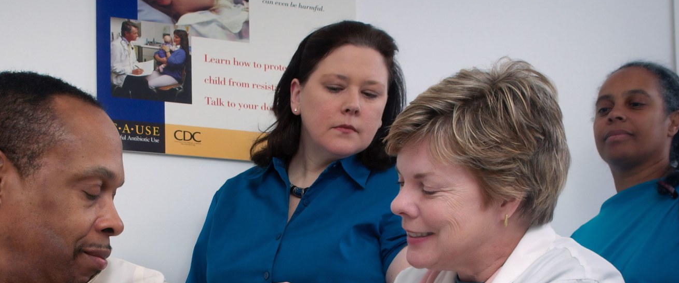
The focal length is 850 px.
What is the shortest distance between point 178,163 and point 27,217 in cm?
98

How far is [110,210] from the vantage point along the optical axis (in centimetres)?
151

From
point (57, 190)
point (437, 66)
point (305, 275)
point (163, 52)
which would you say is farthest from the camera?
point (437, 66)

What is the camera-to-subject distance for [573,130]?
10.2 ft

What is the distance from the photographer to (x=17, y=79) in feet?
5.13

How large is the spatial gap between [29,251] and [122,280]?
25 cm

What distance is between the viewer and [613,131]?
8.69 feet

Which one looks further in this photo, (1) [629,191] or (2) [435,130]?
(1) [629,191]

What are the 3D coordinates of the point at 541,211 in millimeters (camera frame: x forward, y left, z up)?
(1714, -404, -140)

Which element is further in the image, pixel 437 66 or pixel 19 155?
pixel 437 66

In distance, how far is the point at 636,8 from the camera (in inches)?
128

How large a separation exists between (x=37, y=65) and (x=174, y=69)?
384mm

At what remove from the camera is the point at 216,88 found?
248 centimetres

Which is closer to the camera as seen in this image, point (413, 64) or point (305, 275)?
point (305, 275)

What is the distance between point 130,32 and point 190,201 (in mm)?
511

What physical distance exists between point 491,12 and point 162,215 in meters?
1.38

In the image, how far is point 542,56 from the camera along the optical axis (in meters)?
3.08

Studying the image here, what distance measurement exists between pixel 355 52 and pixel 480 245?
0.79 meters

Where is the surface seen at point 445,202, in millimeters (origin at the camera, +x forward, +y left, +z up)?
(1678, -210, -120)

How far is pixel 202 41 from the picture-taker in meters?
2.47

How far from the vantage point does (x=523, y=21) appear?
3064 millimetres

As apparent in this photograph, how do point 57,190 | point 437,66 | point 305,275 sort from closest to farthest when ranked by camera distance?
point 57,190 → point 305,275 → point 437,66

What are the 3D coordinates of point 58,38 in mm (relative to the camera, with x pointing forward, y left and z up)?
(2284, 765, 281)
